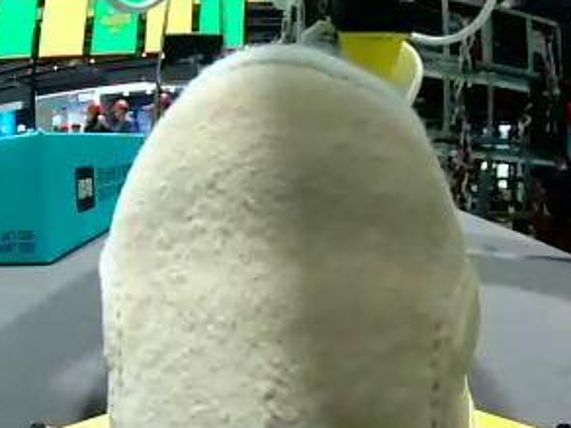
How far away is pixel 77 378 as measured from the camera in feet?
0.608

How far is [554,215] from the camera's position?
2555mm

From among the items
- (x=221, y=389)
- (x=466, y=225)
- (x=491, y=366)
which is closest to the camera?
(x=221, y=389)

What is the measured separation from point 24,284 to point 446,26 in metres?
2.635

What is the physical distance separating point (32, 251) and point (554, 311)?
499mm

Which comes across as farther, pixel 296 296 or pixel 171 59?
pixel 171 59

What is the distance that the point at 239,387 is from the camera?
0.163 ft

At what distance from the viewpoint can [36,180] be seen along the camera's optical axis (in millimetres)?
379

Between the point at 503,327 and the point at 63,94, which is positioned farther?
the point at 63,94

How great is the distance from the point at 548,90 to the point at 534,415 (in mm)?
2911

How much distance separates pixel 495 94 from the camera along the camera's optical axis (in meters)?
2.448

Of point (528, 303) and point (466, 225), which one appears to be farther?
point (466, 225)

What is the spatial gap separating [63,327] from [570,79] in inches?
129.41

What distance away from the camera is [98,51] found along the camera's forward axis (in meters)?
4.346

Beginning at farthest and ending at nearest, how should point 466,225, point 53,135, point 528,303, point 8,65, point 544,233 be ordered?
point 8,65 > point 544,233 > point 466,225 > point 53,135 > point 528,303

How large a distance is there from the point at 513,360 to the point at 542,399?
0.042 m

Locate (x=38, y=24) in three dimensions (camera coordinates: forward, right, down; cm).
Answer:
(425.3, -320.7, -252.3)

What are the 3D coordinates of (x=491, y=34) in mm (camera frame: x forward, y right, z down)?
(2348, 1344, -1251)

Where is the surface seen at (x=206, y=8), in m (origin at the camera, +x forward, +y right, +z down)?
(2.375, -0.516, -1.312)

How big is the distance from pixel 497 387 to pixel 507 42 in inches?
113.56

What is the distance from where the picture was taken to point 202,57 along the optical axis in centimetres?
241.1

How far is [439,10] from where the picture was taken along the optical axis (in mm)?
2264

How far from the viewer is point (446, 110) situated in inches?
95.26
